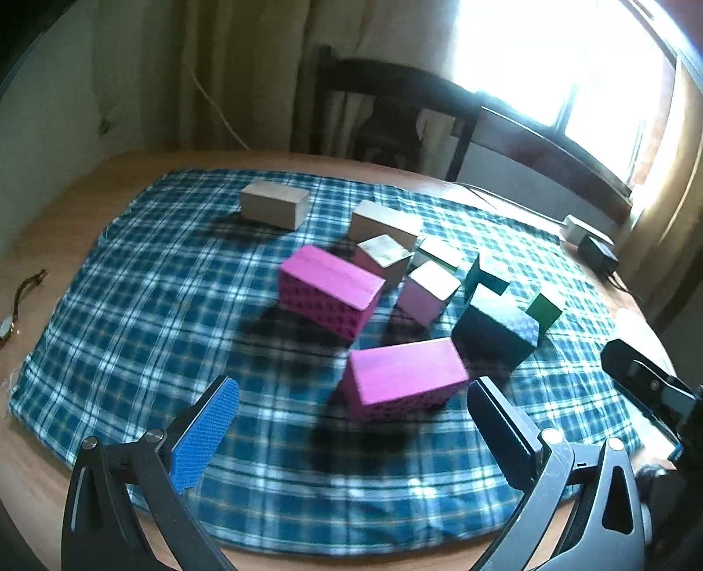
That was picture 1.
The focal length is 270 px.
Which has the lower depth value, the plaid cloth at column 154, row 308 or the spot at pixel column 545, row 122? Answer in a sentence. Comparing the plaid cloth at column 154, row 308 with the spot at pixel column 545, row 122, the nearer to the camera is the plaid cloth at column 154, row 308.
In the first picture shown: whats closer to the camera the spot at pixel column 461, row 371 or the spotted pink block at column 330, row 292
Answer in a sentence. Of the spot at pixel column 461, row 371 and the spotted pink block at column 330, row 292, nearest the camera position is the spot at pixel column 461, row 371.
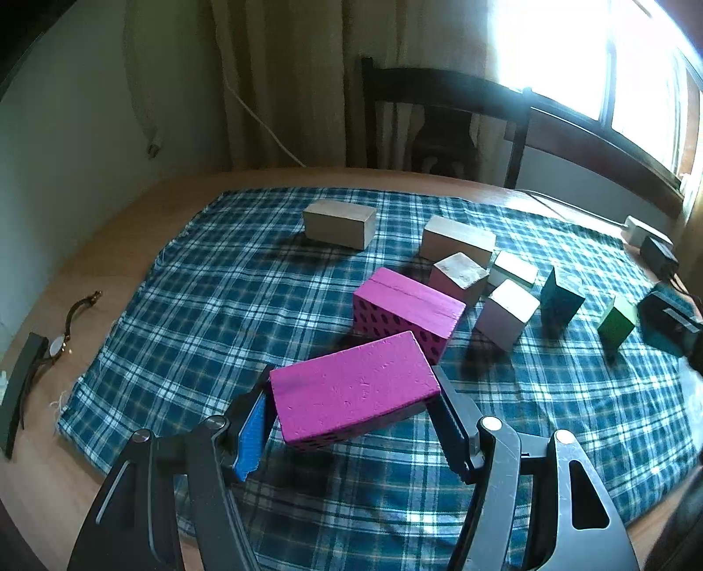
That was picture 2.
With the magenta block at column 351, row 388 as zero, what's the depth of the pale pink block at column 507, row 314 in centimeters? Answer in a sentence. The depth gap between the magenta block at column 351, row 388 and the farther pale pink block at column 507, row 314 is 5.3 centimeters.
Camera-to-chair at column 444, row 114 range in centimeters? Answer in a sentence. The distance from the camera to the chair at column 444, row 114 is 48.9 centimeters.
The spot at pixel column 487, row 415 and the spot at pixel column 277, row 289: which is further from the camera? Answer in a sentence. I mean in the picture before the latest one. Of the spot at pixel column 487, row 415 and the spot at pixel column 277, row 289, the more distant from the viewpoint is the spot at pixel column 277, row 289.
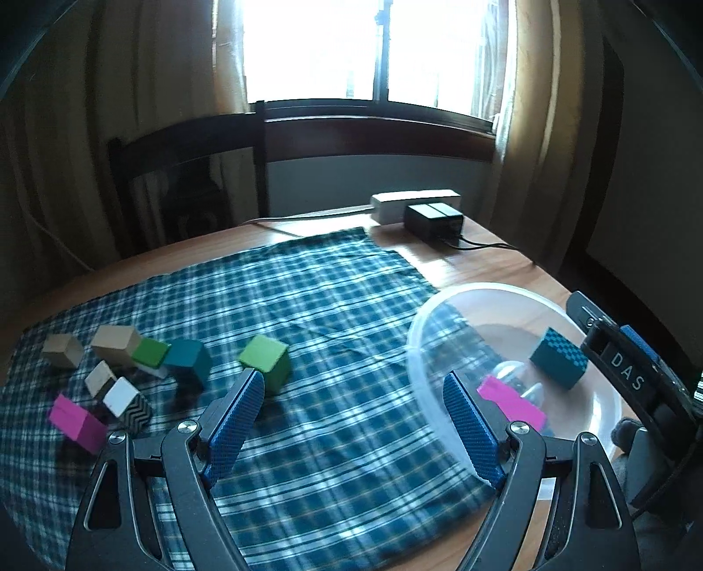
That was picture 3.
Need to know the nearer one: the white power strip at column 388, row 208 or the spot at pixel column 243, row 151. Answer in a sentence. In the depth comparison of the white power strip at column 388, row 208 and the spot at pixel column 243, row 151, the closer one is the white power strip at column 388, row 208.
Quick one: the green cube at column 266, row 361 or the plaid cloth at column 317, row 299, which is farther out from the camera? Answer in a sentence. When the plaid cloth at column 317, row 299 and the green cube at column 266, row 361 are compared by camera distance, the farther is the plaid cloth.
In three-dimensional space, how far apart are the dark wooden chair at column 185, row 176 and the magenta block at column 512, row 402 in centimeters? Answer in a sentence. The dark wooden chair at column 185, row 176 and the magenta block at column 512, row 402 are 70.5 centimeters apart.
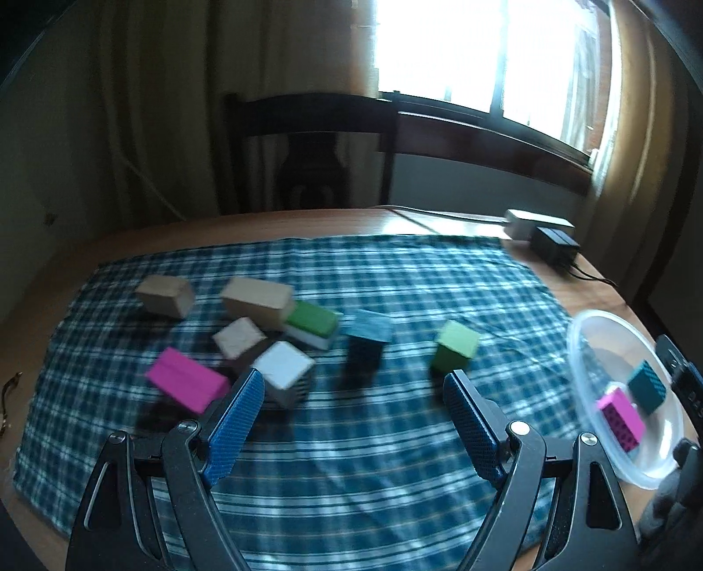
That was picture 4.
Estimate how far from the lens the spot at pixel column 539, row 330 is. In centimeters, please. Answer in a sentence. Seen from the camera, the spot at pixel column 539, row 330 lies at a depth of 24.1 centimeters.
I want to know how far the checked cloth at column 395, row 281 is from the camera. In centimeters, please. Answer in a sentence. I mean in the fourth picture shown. From where the picture was taken, the checked cloth at column 395, row 281 is about 28.8 centimeters away.
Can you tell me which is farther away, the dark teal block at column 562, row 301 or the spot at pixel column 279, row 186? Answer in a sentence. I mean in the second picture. Between the dark teal block at column 562, row 301 and the spot at pixel column 279, row 186, the one lying at greater depth is the spot at pixel column 279, row 186.
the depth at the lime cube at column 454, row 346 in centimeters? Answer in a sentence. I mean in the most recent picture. In camera coordinates, the lime cube at column 454, row 346 has a depth of 18.6 centimeters.
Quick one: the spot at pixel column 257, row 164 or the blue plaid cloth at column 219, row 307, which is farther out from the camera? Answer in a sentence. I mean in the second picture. Between the blue plaid cloth at column 219, row 307 and the spot at pixel column 257, row 164, the object deeper in the scene is the spot at pixel column 257, row 164.
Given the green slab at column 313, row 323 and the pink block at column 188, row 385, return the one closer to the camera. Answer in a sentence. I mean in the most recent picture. Of the two, the green slab at column 313, row 323 and the pink block at column 188, row 385, the one nearest the camera is the pink block.
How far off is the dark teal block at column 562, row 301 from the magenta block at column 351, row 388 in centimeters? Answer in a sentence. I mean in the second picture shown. The 3D distance between the magenta block at column 351, row 388 and the dark teal block at column 562, row 301 comes to 18.0 centimeters.
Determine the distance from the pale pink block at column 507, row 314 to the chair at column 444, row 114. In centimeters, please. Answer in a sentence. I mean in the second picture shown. Going straight from the pale pink block at column 507, row 314 to the chair at column 444, row 114 covers 56.4 centimeters.
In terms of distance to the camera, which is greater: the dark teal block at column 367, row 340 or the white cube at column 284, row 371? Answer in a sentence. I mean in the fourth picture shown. Of the dark teal block at column 367, row 340 and the white cube at column 284, row 371, the one sitting further away is the dark teal block.
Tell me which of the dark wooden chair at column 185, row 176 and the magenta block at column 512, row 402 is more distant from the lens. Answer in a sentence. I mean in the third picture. Between the dark wooden chair at column 185, row 176 and the magenta block at column 512, row 402, the more distant from the lens is the dark wooden chair.
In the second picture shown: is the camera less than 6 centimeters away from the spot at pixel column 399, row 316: No.
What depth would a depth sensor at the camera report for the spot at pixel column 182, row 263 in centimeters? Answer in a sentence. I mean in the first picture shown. The z-distance from the camera to the spot at pixel column 182, row 263 is 18.8 centimeters.
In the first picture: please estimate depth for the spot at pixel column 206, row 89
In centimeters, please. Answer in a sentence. Seen from the camera, the spot at pixel column 206, row 89 lies at a depth of 44.2 centimeters.
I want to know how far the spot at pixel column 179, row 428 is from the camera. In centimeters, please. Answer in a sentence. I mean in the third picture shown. Seen from the camera, the spot at pixel column 179, row 428 lies at a depth of 6.5 centimeters.
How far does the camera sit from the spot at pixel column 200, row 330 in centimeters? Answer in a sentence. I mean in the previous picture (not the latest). Measured from the camera, the spot at pixel column 200, row 330 is 24.2 centimeters away.
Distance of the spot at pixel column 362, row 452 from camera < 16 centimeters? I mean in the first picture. Yes.
